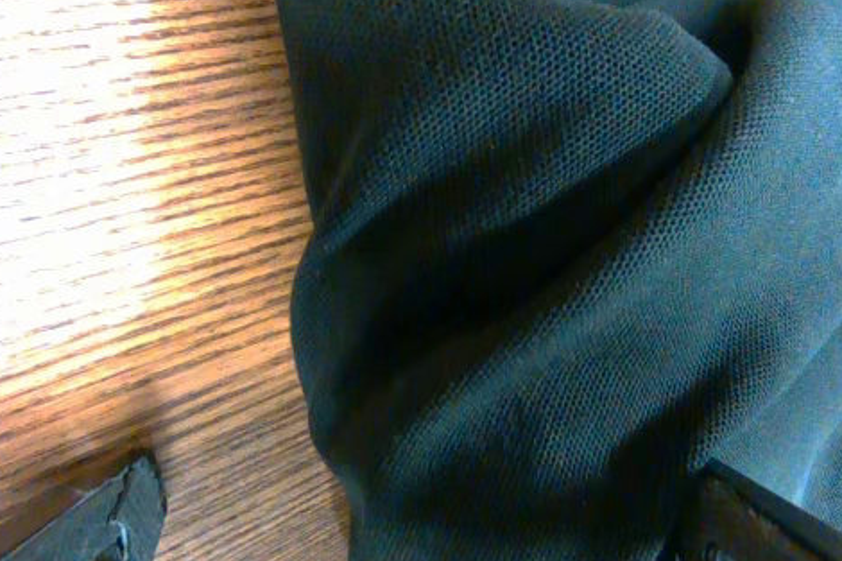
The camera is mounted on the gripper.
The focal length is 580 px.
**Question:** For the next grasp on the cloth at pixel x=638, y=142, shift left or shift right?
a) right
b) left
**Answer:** a

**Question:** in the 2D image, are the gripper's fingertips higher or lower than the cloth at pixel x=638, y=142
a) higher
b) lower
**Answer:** b

